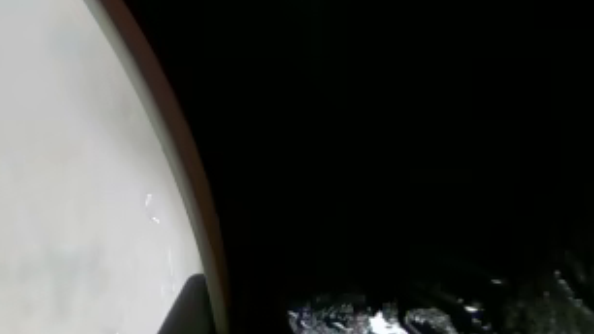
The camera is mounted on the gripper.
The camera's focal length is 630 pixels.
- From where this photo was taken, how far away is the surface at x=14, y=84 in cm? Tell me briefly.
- Depth: 10.4 centimetres.
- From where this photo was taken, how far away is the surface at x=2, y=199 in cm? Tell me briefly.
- Depth: 11.4 centimetres.
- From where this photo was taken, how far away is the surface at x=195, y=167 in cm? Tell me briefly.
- Depth: 10.0 centimetres.
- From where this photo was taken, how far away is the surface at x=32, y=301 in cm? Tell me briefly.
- Depth: 12.1 centimetres.
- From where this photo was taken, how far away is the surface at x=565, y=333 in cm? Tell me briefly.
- Depth: 9.7 centimetres.
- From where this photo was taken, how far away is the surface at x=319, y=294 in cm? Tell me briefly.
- Depth: 10.5 centimetres.
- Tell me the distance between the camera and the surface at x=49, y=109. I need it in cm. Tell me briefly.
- 10.4 centimetres.
